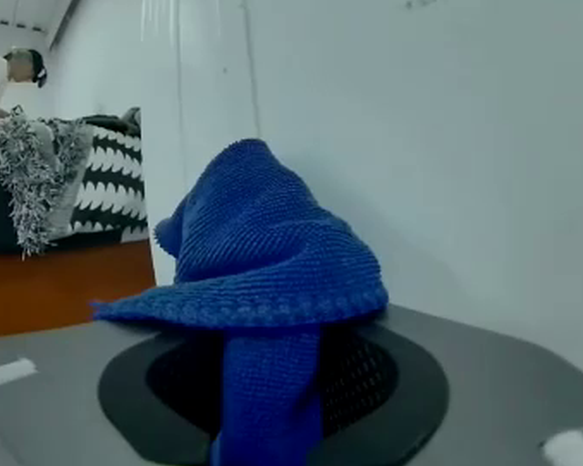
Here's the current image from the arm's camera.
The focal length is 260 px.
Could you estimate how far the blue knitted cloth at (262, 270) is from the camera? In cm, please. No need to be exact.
8 centimetres

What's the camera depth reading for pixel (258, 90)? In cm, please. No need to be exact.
10 centimetres

